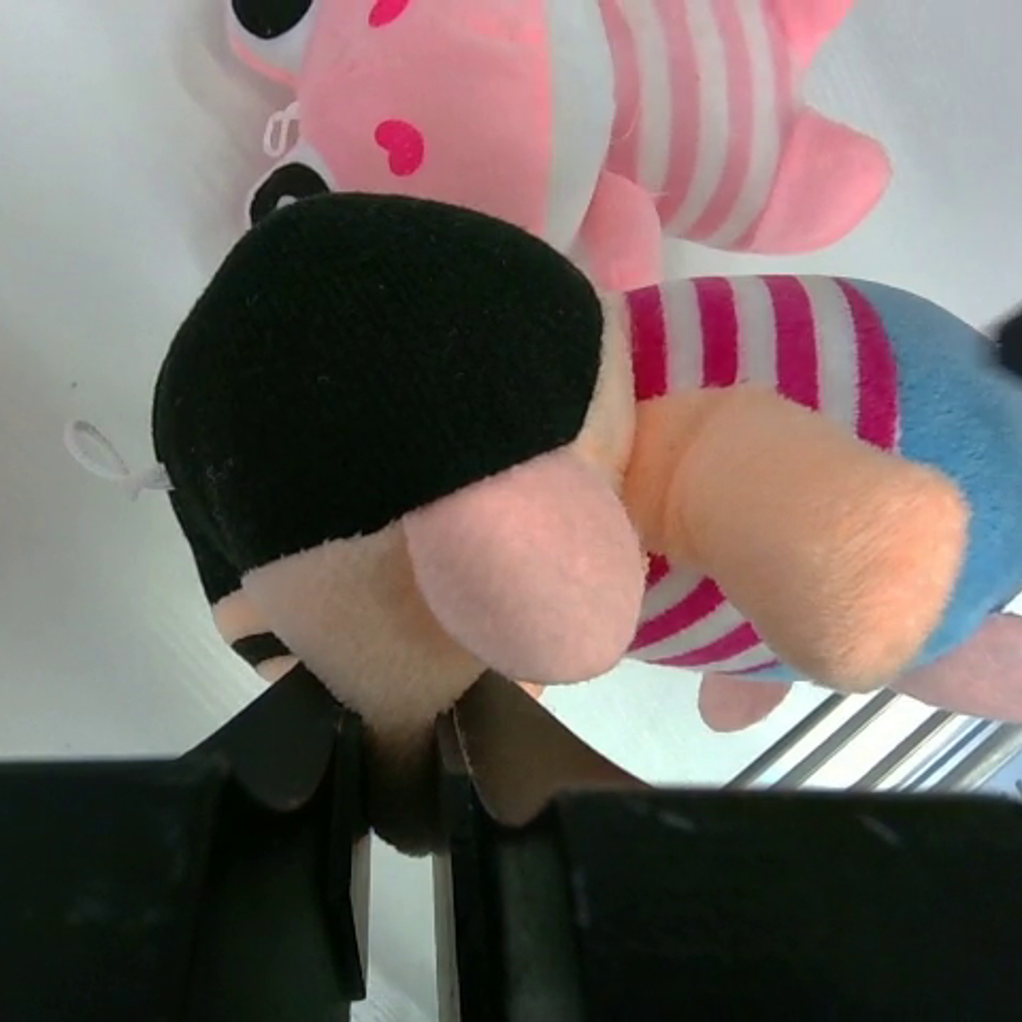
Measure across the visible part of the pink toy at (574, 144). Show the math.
Physical span ≈ 19.1 cm
Edges: (267, 144), (878, 144)
Span in pixels = 878 - 267 = 611 px
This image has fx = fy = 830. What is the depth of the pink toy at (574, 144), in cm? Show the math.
Distance = focal length * physical span / span in pixels = 830 * 19.1 / 611 = 25.9 cm
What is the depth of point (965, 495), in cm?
11.7
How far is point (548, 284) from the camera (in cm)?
10.7
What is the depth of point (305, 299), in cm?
10.1
